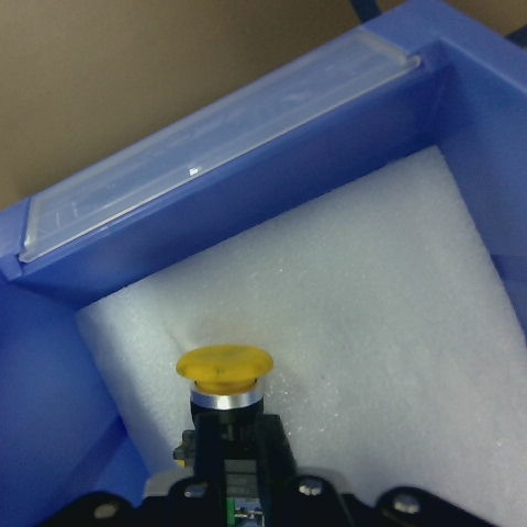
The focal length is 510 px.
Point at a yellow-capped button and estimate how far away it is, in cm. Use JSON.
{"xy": [227, 368], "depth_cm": 19.0}
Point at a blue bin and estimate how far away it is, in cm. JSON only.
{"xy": [419, 77], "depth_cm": 17.6}
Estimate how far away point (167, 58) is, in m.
0.252
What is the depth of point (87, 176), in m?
0.215
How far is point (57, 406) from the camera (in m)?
0.196
